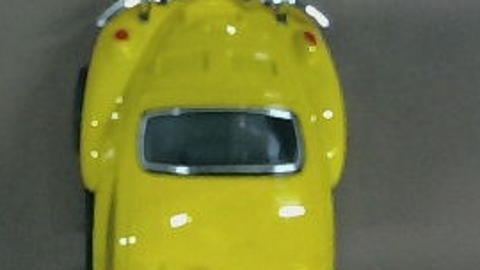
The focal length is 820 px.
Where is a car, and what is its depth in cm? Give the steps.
Position in the image: (212, 109)
Opposite edges: (91, 223), (333, 223)
Span in pixels = 333 − 91 = 242 px
Real span ≈ 4.0 cm
Depth = focal length × real span ÷ span in pixels = 820 × 4.0 ÷ 242 = 13.6 cm
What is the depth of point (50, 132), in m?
0.165
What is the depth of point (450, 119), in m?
0.165
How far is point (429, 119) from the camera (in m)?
0.165
